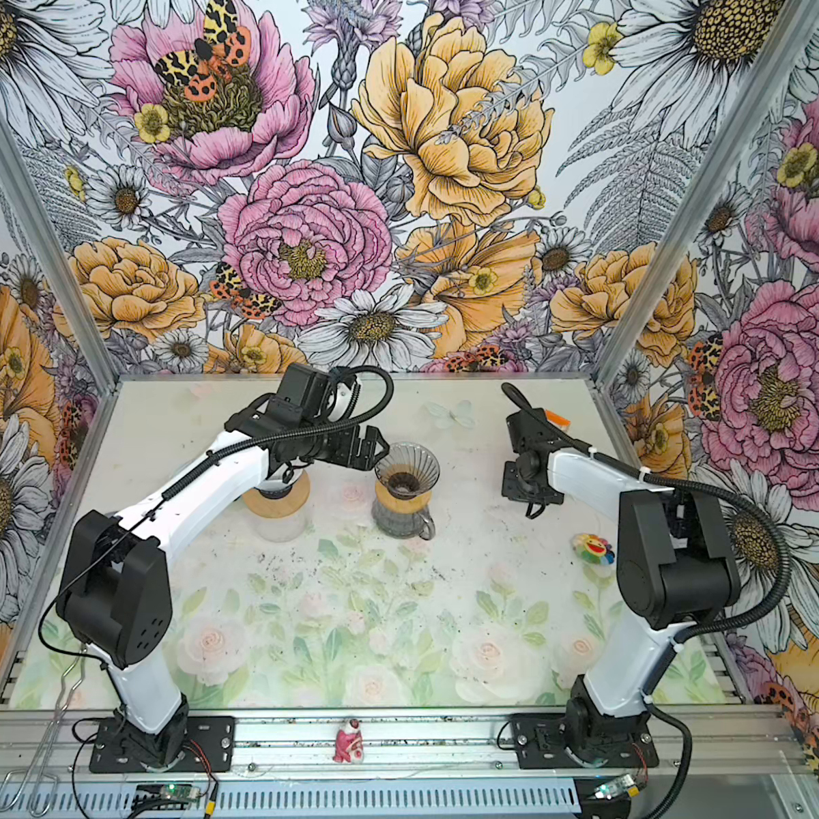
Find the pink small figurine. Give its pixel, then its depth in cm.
(349, 742), 71.7 cm
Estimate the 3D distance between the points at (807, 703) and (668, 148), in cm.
89.1
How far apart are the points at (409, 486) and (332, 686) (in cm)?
34.8
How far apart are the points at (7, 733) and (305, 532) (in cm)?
54.9
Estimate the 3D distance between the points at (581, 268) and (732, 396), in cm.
36.8
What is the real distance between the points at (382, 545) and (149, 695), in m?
0.48
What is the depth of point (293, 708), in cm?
78.7
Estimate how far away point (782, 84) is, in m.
0.77
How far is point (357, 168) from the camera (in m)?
0.91
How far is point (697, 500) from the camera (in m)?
0.53
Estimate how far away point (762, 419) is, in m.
0.82
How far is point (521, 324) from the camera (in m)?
1.18
